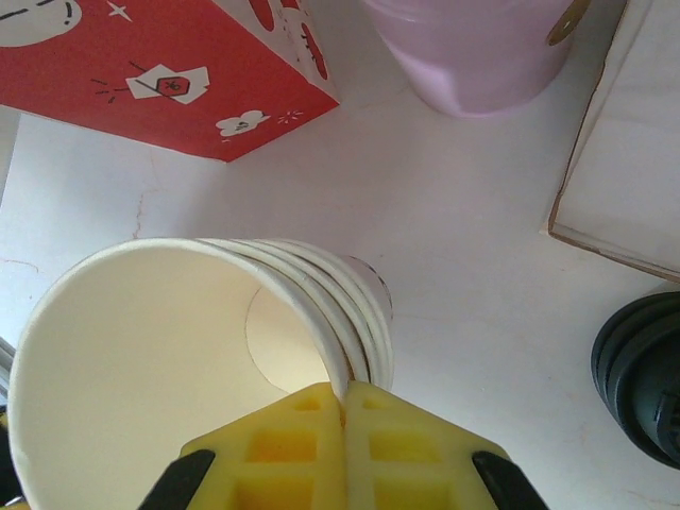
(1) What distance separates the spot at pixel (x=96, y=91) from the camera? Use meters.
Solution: roughly 0.196 meters
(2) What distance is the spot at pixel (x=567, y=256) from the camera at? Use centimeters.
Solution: roughly 25.6 centimeters
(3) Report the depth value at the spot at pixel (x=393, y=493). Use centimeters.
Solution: roughly 5.9 centimeters
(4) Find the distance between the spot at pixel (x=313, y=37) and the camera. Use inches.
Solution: roughly 11.6 inches
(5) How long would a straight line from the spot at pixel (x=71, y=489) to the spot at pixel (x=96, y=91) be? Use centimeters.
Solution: roughly 17.0 centimeters
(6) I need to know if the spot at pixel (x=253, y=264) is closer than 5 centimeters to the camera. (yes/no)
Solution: no
